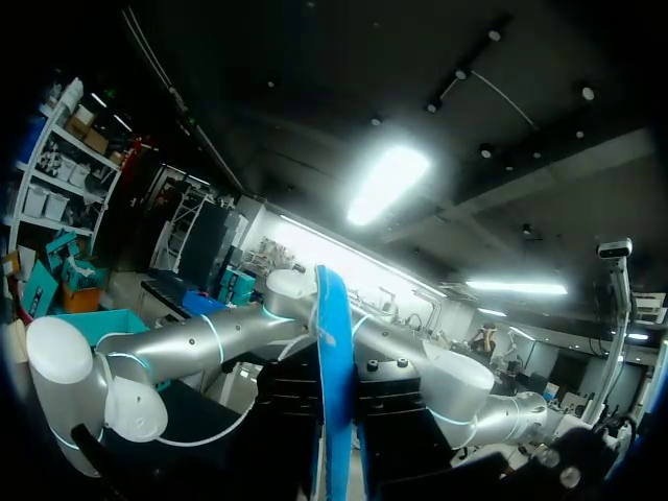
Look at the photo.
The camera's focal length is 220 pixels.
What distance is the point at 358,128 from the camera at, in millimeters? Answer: roughly 1854 mm
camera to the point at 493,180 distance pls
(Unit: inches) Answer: roughly 58.2 in
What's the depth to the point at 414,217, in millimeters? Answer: roughly 2800 mm
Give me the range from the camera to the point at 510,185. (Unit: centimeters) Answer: roughly 129.7 cm
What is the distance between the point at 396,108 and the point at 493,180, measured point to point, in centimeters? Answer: roughly 101.7 cm
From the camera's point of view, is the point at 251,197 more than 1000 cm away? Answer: nope
